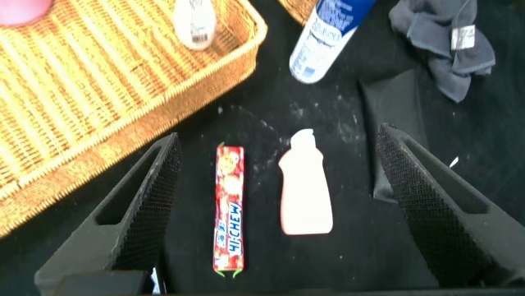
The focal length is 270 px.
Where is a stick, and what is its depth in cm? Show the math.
Pixel: (231, 208)
Edge pixels: (228, 271), (229, 145)
Size in the image = √((229 - 228)² + (271 - 145)²) = 126 px
True size ≈ 12.8 cm
Distance from the camera = focal length × true size / size in the image = 270 × 12.8 / 126 = 27.4 cm
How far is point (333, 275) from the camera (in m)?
0.285
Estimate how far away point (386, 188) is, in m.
0.315
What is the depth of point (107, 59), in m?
0.312
